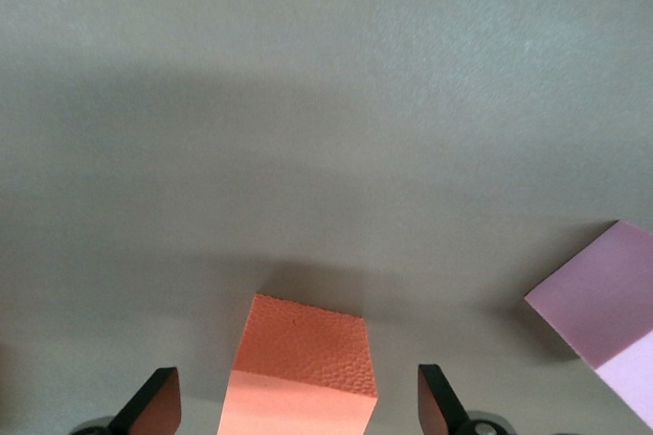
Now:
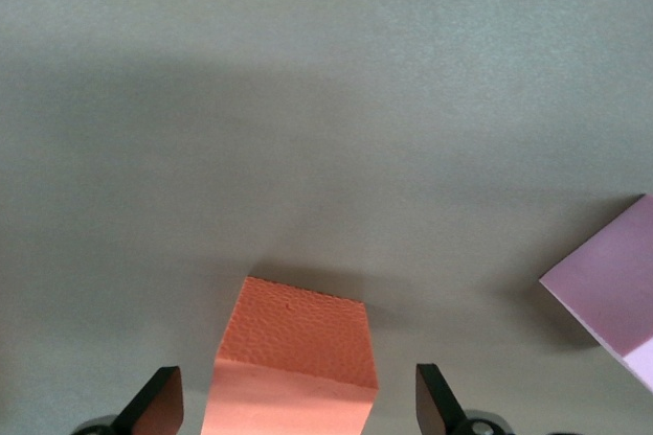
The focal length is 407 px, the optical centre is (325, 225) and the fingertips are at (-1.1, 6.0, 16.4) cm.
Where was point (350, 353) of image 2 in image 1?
[351, 366]
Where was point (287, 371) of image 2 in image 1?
[296, 382]
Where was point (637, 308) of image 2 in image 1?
[609, 325]
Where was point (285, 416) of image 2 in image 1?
[292, 423]
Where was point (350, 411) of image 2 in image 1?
[351, 418]
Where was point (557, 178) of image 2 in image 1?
[539, 205]
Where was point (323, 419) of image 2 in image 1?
[328, 426]
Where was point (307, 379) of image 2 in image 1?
[313, 389]
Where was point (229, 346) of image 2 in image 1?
[243, 359]
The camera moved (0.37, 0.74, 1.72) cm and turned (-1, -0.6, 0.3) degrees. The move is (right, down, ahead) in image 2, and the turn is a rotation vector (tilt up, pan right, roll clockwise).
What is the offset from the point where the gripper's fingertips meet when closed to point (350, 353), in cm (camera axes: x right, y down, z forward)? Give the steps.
In image 1: (351, 366)
Lens distortion: small
Corrected for the turn = (351, 366) rotated by (1, 0.6, -0.3) degrees = (356, 358)
Disparity in x = 356 - 350 = 6 px, too small to triangulate
Depth ≈ 16.3 cm
Right of the camera = (x - centre x) · depth / focal length = (350 - 325) · 16.3 / 407 = 1.0 cm
Down from the camera = (y - centre y) · depth / focal length = (353 - 225) · 16.3 / 407 = 5.1 cm
From the fingertips = (right, down, depth) - fingertips = (1.0, 5.1, 16.3) - (-1.1, 6.0, 16.4) = (2.1, -0.9, -0.1) cm
Would the fingertips close on that exact spot? maybe
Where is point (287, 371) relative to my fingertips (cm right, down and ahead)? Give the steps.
In image 1: (296, 382)
Lens distortion: small
Corrected for the turn = (296, 382) rotated by (1, 0.6, -0.3) degrees = (301, 374)
Disparity in x = 301 - 287 = 14 px
Pixels from centre = 301 - 325 = -24 px
Depth = (focal length · move right - pixels from centre · move ahead) / disparity = (407 · 0.37 - (-24) · 1.72) / 14 = (150.59 - (-41.28)) / 14 = 191.87 / 14 = 13.7 cm
Right of the camera = (x - centre x) · depth / focal length = (287 - 325) · 13.7 / 407 = -1.3 cm
Down from the camera = (y - centre y) · depth / focal length = (371 - 225) · 13.7 / 407 = 4.9 cm
From the fingertips = (right, down, depth) - fingertips = (-1.3, 4.9, 13.7) - (-1.1, 6.0, 16.4) = (-0.2, -1.1, -2.7) cm
Would the fingertips close on that exact spot? maybe
